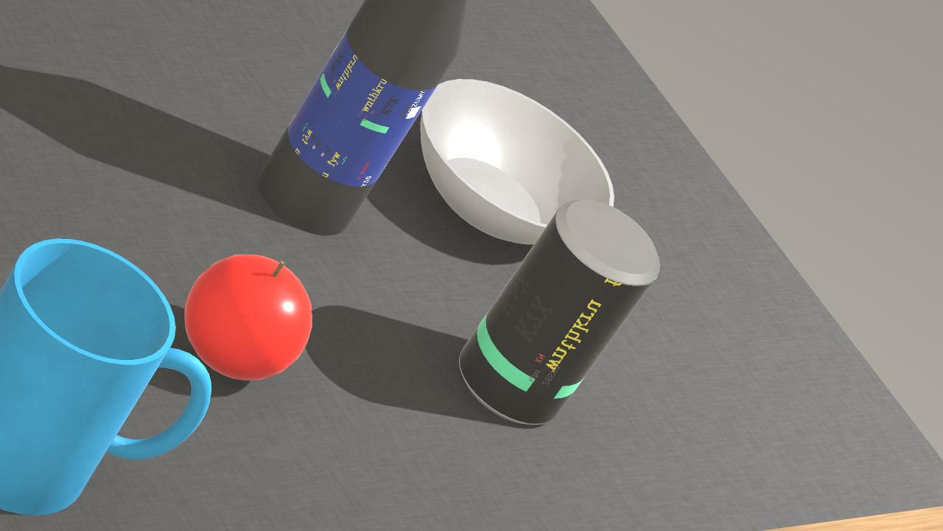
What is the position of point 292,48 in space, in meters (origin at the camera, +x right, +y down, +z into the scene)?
(-0.112, -0.135, 1.919)

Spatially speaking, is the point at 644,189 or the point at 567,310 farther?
the point at 644,189

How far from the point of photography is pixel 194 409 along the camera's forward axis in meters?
1.51

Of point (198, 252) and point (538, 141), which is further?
point (538, 141)

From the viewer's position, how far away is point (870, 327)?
3.73 meters

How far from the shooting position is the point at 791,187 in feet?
12.74

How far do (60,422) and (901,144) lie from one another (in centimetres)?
277.9

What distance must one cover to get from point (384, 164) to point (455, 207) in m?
0.09

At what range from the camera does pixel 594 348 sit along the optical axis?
5.631 feet

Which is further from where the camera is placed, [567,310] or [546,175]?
[546,175]

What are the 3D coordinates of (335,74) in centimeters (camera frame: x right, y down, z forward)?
(-7.6, -10.7, 173.6)

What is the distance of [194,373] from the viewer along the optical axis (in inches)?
58.70

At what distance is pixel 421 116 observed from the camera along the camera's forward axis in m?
1.94

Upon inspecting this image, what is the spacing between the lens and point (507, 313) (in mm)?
1719

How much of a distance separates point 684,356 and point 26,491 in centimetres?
53.2

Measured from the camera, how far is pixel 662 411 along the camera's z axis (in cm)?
182.9

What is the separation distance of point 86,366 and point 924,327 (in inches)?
97.21
